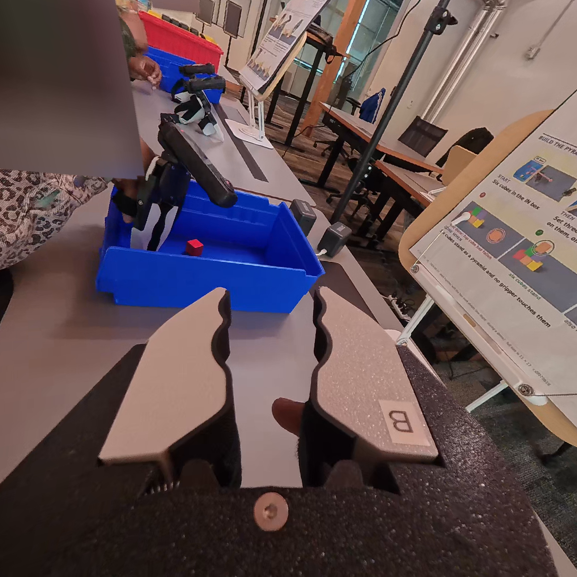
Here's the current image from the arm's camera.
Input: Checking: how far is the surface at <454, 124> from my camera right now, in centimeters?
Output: About 496 cm.
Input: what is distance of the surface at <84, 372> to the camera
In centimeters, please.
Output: About 30 cm.
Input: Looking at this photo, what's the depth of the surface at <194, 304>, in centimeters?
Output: About 11 cm.
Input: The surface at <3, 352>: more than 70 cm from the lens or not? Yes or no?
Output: No.
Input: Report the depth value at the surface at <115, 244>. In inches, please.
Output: About 17 in.
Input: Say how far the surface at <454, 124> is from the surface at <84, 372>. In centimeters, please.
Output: About 607 cm.
